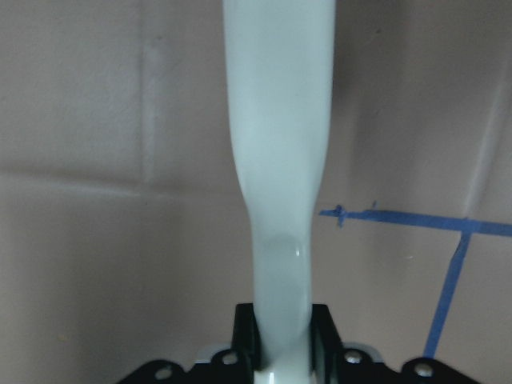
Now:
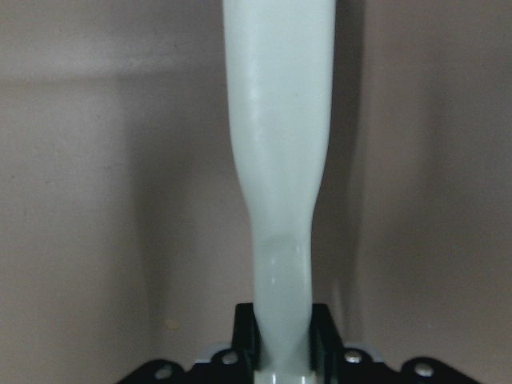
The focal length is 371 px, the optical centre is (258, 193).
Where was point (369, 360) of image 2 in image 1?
on the gripper
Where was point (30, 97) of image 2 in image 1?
out of view
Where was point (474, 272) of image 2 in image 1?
hidden
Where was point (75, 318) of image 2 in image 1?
out of view
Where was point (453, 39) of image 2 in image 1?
hidden
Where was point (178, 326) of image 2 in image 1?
[66, 341]
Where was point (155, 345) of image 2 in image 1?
[50, 351]
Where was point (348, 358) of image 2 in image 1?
on the gripper
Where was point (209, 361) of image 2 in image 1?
on the gripper
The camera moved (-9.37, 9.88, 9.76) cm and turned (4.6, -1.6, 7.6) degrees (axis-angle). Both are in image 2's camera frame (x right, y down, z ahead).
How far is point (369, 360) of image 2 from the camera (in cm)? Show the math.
In image 1: it moves with the camera, so can't triangulate
Depth ≈ 11.0 cm
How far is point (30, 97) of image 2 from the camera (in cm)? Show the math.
In image 1: out of view, so can't triangulate
Depth ≈ 19.9 cm
